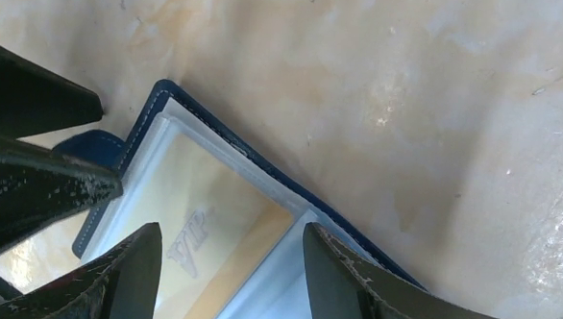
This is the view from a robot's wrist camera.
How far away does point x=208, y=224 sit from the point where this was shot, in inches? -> Point x=208, y=224 sits about 7 inches away.
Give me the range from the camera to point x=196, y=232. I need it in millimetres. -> Its depth is about 167 millimetres.
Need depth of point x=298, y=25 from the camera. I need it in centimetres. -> Roughly 15 centimetres.
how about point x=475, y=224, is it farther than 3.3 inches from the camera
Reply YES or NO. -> YES
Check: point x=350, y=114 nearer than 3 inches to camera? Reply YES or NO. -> NO
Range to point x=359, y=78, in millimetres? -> About 145 millimetres.
